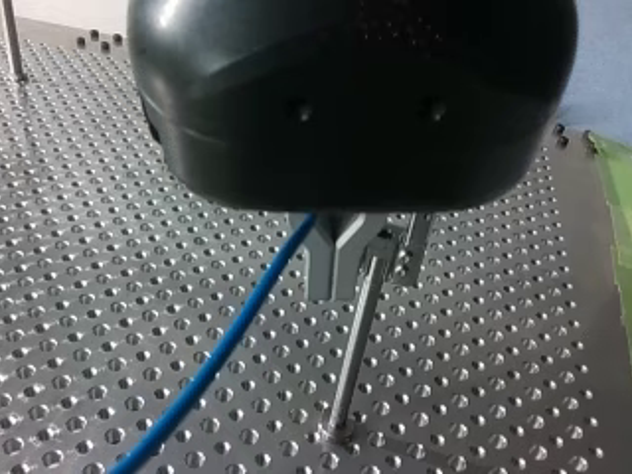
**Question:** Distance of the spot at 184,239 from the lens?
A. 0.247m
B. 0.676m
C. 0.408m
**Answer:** C

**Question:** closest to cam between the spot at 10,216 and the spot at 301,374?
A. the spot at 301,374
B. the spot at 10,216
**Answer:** A

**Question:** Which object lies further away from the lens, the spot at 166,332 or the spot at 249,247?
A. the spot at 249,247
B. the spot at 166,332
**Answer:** A

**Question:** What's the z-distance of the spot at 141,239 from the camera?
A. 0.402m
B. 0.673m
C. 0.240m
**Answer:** A

